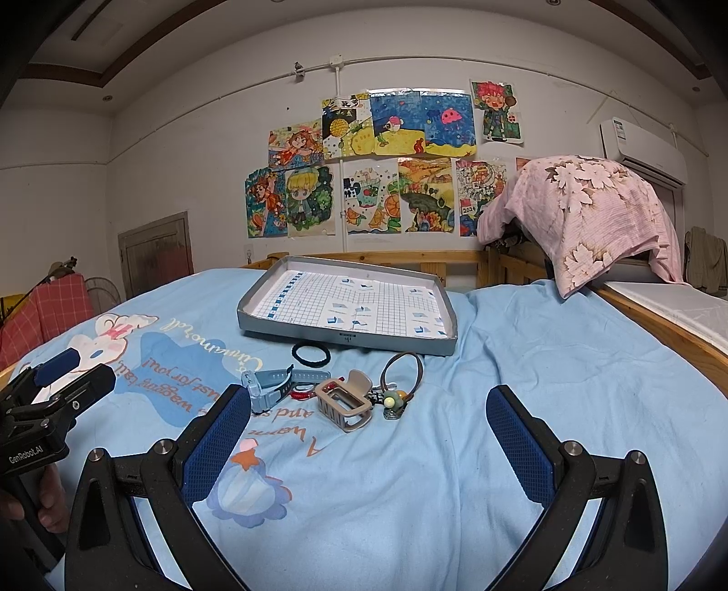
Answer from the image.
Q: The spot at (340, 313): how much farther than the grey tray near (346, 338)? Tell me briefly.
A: by 8.6 cm
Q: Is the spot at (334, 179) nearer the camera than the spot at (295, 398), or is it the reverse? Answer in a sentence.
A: That would be the spot at (295, 398).
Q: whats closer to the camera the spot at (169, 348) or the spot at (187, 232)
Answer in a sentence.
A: The closer one is the spot at (169, 348).
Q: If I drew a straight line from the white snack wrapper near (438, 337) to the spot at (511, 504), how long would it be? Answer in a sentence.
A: I don't see the white snack wrapper anywhere in the frame.
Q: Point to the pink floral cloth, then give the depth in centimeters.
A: (586, 214), 44.3 cm
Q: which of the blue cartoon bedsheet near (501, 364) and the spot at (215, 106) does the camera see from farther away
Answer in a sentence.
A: I'd go with the spot at (215, 106).
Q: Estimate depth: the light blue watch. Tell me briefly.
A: 30.9 cm or so.
